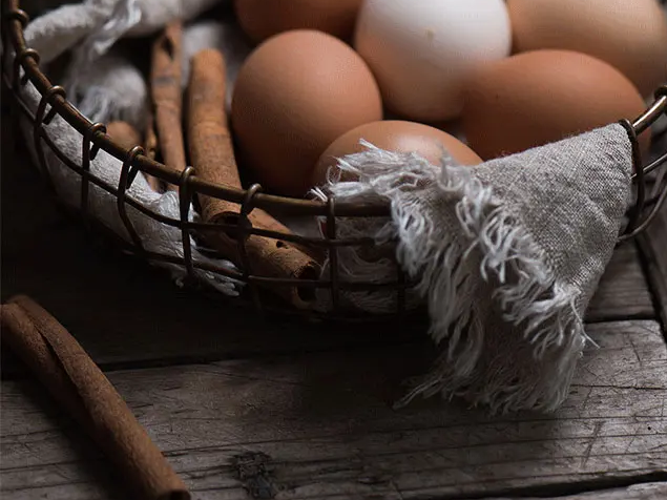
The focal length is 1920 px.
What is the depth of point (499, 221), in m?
0.542
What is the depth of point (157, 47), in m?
0.645
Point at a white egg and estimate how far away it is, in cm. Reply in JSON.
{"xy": [430, 33], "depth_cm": 60.6}
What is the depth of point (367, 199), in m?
0.542
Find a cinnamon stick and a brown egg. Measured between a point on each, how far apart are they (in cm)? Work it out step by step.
Cinnamon stick: pixel (226, 173), depth ≈ 59.0 cm
Brown egg: pixel (542, 101), depth ≈ 58.0 cm
Gap in the image plane ≈ 9.9 cm
Depth gap = 59.0 − 58.0 = 1.0 cm
Distance = √(gap in the image plane² + depth gap²) = √(9.9² + 1.0²) = 10.0 cm
